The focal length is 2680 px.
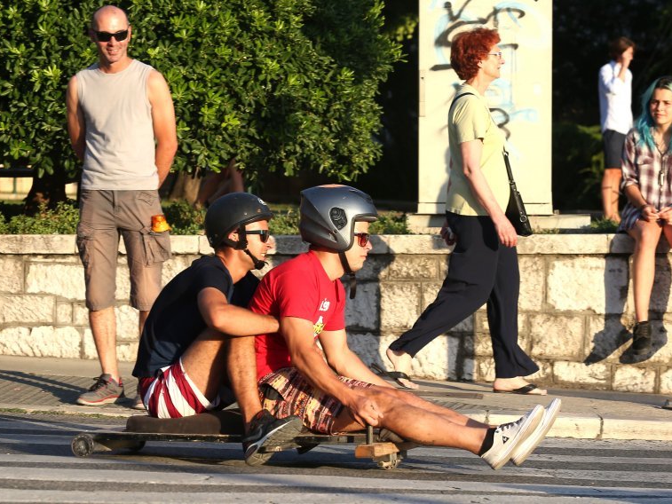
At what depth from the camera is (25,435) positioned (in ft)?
43.1

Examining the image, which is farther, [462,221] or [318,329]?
[462,221]

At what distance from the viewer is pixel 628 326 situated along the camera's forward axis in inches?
691

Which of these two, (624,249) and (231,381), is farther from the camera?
(624,249)

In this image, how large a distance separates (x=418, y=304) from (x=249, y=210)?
6.27m

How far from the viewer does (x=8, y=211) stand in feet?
78.8

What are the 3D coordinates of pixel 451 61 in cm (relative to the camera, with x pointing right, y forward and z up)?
(69, 1590, 113)

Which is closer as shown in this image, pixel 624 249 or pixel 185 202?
pixel 624 249

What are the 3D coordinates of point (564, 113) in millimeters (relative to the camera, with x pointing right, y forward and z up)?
(4411, 51752, 2686)

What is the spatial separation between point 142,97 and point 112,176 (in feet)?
1.58

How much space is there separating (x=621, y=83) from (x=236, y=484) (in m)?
15.2

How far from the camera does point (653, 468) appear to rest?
40.7 ft

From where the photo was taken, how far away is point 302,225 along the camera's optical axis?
1152 centimetres

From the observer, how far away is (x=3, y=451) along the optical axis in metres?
11.9

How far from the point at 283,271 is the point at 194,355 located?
55 cm

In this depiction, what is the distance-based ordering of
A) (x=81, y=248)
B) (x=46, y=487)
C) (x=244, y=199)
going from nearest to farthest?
(x=46, y=487) → (x=244, y=199) → (x=81, y=248)

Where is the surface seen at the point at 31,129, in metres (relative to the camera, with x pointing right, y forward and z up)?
(-2.21, 19.41, 0.89)

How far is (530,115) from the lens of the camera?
19.9 meters

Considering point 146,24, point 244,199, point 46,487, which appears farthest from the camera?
point 146,24

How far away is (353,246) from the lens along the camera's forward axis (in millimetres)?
11391

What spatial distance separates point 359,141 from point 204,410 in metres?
10.6

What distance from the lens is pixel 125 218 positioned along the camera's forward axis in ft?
50.0

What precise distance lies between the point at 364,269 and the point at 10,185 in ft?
98.8
